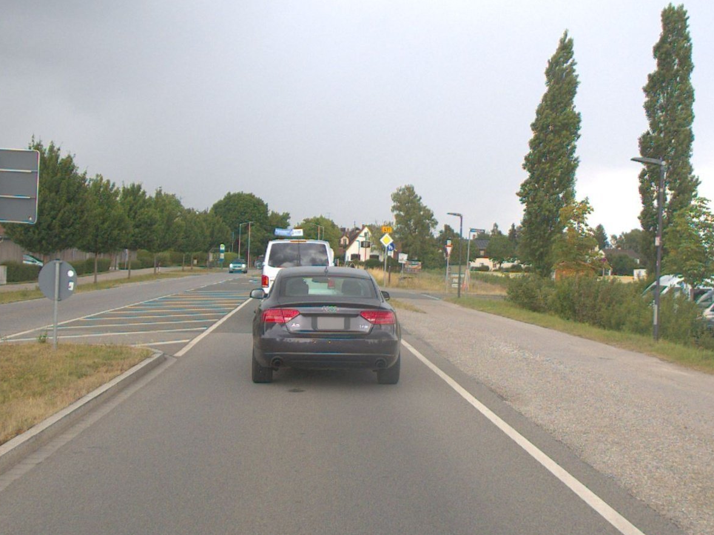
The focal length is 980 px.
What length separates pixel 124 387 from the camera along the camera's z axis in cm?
1116

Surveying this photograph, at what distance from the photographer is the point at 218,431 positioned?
8.61m

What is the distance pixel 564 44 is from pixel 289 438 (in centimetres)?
5529

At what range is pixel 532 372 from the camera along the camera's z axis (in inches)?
559

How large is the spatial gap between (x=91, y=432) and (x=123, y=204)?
68.1 m

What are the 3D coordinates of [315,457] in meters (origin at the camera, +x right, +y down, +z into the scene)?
(-0.32, 1.40, 7.58)

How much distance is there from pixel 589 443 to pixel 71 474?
4.52m

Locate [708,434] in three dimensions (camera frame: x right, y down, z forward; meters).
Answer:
(3.49, 1.58, 9.85)

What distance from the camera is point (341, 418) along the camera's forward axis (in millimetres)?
9354

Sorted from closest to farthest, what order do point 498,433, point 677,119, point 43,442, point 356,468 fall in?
point 356,468 < point 43,442 < point 498,433 < point 677,119

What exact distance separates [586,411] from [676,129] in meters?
52.0

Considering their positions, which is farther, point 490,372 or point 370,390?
point 490,372

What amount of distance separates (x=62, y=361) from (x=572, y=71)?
5133 cm

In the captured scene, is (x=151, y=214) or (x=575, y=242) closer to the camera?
(x=575, y=242)

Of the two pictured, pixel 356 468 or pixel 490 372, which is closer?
pixel 356 468

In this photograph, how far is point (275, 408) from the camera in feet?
32.4

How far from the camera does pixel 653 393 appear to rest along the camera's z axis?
13200 millimetres

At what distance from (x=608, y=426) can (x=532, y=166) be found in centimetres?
5252

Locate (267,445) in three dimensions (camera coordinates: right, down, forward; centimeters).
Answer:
(-73, 138, 794)

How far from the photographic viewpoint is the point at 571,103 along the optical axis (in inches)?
2340

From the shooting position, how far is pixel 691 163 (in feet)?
195

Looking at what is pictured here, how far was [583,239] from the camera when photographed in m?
44.2

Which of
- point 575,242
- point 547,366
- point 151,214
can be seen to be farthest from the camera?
point 151,214
